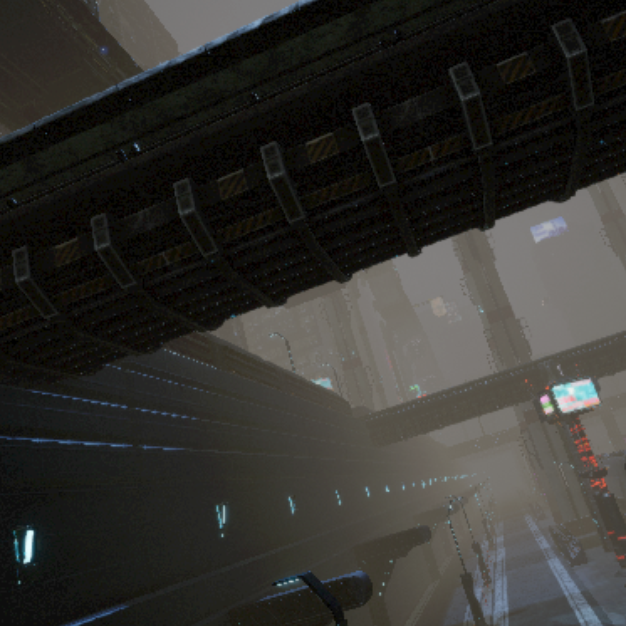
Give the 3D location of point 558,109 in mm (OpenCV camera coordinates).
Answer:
(3175, -2605, 6733)

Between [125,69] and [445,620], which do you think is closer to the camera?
[125,69]

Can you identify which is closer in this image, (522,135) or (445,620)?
(522,135)

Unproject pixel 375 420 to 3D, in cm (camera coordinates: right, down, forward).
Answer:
(435, 730, 3573)

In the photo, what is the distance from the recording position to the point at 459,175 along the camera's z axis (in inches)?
289

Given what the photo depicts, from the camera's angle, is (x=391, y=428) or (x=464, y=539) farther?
(x=464, y=539)

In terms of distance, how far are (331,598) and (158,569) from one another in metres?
5.50

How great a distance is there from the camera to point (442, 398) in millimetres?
34641

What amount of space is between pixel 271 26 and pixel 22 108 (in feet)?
57.0

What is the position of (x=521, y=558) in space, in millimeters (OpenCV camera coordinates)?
(15310, 17932, 37016)

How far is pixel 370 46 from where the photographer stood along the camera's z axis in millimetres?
7508

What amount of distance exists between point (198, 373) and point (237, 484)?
3.65 m

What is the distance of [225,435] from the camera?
16.7 m

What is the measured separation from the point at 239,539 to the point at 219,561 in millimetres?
1406

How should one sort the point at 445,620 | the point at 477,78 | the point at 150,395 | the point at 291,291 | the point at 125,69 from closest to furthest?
the point at 477,78, the point at 291,291, the point at 150,395, the point at 125,69, the point at 445,620

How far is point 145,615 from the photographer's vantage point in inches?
426

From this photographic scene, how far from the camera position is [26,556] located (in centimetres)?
912

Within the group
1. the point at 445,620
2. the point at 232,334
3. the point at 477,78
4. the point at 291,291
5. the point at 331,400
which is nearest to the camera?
the point at 477,78

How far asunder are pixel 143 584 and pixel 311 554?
945 cm

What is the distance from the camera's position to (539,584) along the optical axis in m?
27.3

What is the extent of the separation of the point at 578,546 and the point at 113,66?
33.0m

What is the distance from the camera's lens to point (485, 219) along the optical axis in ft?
27.7

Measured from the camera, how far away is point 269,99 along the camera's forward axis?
753cm
